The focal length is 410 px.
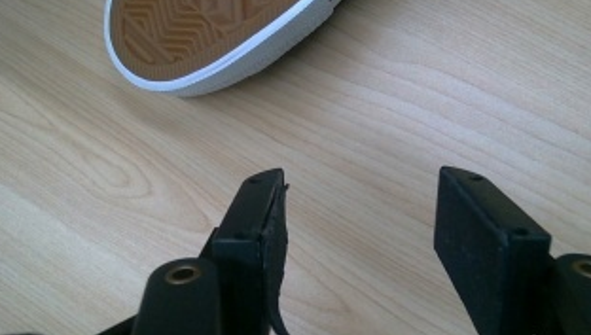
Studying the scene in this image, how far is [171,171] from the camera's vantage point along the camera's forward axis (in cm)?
21.8

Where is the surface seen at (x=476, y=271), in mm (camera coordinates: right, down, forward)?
(36, 21, 79)

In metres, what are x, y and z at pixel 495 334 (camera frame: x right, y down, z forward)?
(0.037, 0.031, 0.073)

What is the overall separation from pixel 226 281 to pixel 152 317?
0.67 inches

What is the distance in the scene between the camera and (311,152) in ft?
0.691

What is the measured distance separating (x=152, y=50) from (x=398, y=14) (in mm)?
128

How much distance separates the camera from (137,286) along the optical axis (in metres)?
0.207

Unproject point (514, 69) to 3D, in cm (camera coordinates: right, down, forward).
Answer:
(11.4, -5.2, 20.6)

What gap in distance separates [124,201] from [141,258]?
31mm

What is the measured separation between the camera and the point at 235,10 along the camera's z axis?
17.9cm

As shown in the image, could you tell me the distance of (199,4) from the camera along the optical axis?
0.185 metres

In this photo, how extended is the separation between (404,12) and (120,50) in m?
0.147

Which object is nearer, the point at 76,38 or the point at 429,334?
the point at 429,334

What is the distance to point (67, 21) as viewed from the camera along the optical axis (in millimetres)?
245

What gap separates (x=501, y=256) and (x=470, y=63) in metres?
0.167

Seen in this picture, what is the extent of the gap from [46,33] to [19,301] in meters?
0.147

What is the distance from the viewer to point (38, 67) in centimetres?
24.1

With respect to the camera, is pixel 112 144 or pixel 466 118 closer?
pixel 466 118

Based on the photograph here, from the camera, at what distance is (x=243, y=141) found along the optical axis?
216 millimetres

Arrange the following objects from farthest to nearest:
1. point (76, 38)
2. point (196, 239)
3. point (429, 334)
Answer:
point (76, 38) → point (196, 239) → point (429, 334)

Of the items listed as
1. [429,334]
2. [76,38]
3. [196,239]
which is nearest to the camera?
[429,334]

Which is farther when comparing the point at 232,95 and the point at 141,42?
the point at 232,95

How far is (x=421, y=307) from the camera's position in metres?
0.188
